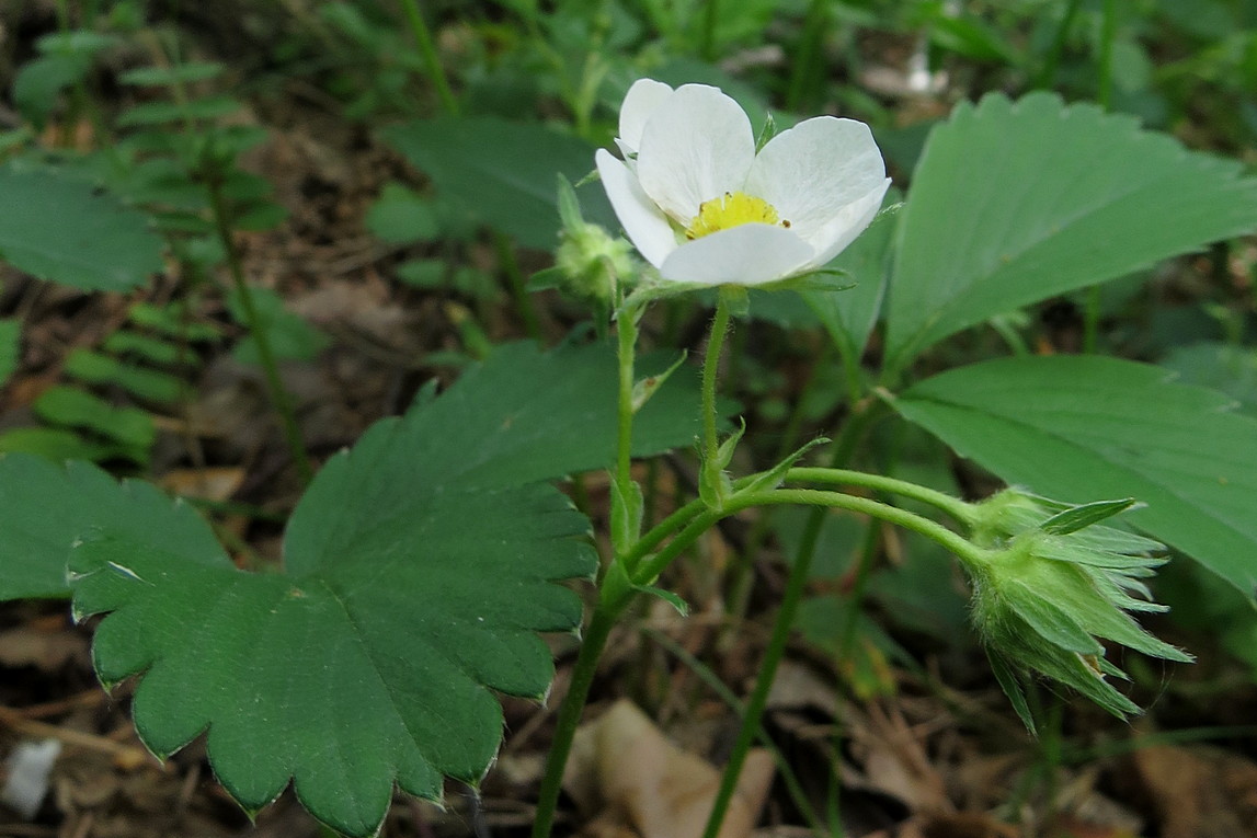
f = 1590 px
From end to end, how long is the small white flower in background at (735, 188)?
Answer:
about 1.9 cm
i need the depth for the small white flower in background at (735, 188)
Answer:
about 11.0 cm
